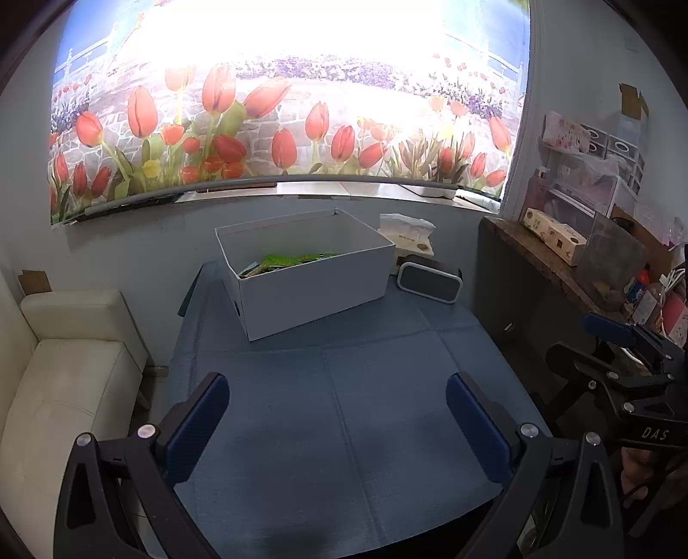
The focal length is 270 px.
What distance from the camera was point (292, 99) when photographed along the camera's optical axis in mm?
465

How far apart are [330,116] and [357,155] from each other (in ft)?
0.41

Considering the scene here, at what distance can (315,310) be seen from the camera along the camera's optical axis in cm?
44.6

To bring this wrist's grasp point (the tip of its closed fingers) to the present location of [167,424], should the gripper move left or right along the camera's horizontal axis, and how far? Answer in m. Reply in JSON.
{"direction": "left", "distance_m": 0.058}

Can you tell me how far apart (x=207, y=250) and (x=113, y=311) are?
0.39 m

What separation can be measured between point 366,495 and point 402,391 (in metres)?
0.16

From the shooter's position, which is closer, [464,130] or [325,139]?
[325,139]

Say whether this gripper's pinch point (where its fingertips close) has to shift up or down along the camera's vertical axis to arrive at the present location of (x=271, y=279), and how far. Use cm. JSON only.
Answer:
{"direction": "up", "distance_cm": 6.1}

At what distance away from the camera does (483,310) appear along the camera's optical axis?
107.5 cm

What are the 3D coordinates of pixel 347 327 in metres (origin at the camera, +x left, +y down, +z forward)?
(-0.013, 0.052, 0.456)

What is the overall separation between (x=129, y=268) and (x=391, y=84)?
903 millimetres

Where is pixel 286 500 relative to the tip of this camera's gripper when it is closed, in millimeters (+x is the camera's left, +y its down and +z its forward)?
(59, 186, 92)

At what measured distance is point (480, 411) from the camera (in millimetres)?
79

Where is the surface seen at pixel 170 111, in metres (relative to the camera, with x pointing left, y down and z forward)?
(0.382, -0.419, 0.389)

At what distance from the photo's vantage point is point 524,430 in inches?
2.49

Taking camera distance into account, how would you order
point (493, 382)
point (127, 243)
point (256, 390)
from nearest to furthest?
point (256, 390) → point (493, 382) → point (127, 243)

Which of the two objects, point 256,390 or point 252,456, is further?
point 256,390

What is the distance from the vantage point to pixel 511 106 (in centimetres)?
55.2

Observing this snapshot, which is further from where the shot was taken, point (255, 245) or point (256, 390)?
point (255, 245)

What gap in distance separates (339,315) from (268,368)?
0.552 ft

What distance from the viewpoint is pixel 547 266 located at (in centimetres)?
52.9

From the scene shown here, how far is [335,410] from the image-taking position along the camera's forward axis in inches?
12.81

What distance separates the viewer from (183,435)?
6.7 centimetres

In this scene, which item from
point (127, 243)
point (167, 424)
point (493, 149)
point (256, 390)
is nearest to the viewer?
point (167, 424)

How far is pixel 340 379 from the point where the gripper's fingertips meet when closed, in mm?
251

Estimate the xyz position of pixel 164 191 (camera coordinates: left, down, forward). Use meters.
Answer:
(0.418, -0.252, 0.492)

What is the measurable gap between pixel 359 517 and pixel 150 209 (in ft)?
2.59
